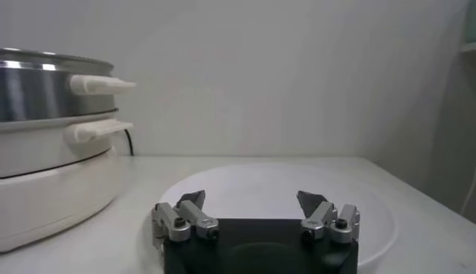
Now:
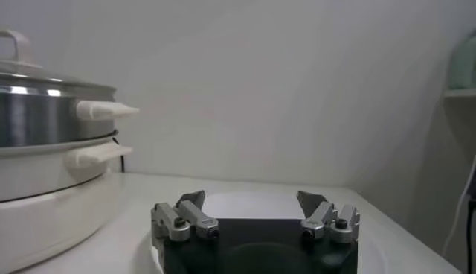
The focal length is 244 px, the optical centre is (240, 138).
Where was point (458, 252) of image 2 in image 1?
out of view
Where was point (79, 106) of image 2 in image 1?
[73, 80]
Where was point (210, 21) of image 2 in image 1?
out of view
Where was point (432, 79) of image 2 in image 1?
[446, 34]
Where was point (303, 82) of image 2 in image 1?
[306, 50]
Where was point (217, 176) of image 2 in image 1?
[225, 154]
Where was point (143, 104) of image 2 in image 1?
[145, 86]
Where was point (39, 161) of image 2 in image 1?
[40, 137]
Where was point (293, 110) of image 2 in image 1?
[297, 80]
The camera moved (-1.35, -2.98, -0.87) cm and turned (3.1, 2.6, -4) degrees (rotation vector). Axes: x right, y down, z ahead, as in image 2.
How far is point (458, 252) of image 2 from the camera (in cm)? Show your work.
Match in image 1: out of view, so can't triangulate
Depth ~ 64.0 cm
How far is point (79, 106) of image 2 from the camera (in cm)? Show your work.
Match in image 1: (73, 80)
Lens distortion: small
Corrected for the turn = (73, 80) rotated by (-3.1, -2.6, 4) degrees = (63, 80)
Parallax in y = 80 - 106 = -26 px
Pixels from centre = 80 - 138 = -58 px
Depth = (focal length * move down - pixels from centre * move ahead) / parallax = (244 * (-2.98) - (-58) * (-0.87)) / (-26) = (-727.12 - 50.46) / (-26) = -777.58 / (-26) = 29.9 cm
